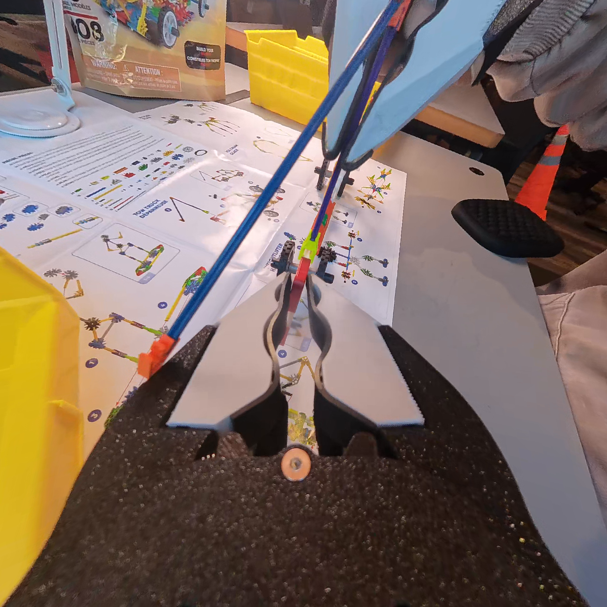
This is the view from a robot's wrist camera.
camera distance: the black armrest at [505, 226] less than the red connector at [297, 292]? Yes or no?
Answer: No
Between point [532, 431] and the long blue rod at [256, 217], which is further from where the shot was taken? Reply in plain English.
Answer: Point [532, 431] is farther.
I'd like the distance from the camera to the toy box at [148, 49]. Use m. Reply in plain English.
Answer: 0.393 m from the camera.
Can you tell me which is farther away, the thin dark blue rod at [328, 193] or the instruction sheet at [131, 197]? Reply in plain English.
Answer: The more distant is the instruction sheet.
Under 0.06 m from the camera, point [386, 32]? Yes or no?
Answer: No
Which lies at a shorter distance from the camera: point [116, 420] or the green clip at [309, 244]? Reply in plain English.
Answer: Point [116, 420], I think.
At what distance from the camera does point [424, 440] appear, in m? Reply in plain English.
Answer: Estimated at 0.061 m.
